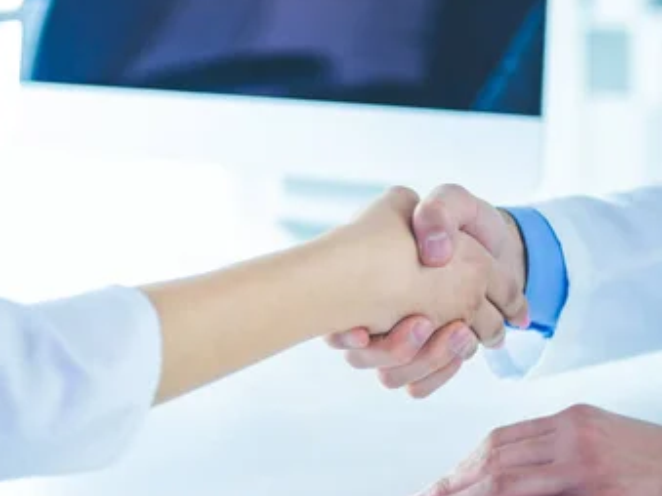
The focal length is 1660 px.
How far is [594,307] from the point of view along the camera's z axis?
1339 millimetres

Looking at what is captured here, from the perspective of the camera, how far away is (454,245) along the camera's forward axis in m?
1.28

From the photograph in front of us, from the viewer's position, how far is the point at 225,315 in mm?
940

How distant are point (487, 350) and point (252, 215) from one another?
59cm

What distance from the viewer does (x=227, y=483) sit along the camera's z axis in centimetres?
103

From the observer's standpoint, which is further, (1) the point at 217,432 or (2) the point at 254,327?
(1) the point at 217,432

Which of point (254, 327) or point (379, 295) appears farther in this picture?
point (379, 295)

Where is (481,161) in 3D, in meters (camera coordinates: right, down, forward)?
(0.14, -0.08, 1.56)

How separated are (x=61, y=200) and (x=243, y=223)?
32 centimetres

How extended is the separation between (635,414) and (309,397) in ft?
0.81

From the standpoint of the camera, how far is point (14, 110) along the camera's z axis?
1.84m

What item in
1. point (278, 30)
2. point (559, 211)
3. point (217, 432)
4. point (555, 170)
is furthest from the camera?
point (555, 170)

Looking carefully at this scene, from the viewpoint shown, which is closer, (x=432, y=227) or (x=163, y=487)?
(x=163, y=487)

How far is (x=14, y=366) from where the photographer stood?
817mm

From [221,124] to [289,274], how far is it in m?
0.69

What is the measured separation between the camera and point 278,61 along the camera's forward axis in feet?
5.52

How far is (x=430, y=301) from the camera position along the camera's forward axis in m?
1.29

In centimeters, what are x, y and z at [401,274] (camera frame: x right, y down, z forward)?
(5, 2, 125)

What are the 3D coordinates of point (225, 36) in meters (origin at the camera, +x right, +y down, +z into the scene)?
(-0.11, -0.22, 1.70)

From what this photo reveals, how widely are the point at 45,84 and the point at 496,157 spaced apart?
1.78ft

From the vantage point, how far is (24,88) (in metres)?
1.82

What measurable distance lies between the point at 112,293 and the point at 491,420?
403mm

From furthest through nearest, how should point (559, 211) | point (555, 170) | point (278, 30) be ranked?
point (555, 170), point (278, 30), point (559, 211)
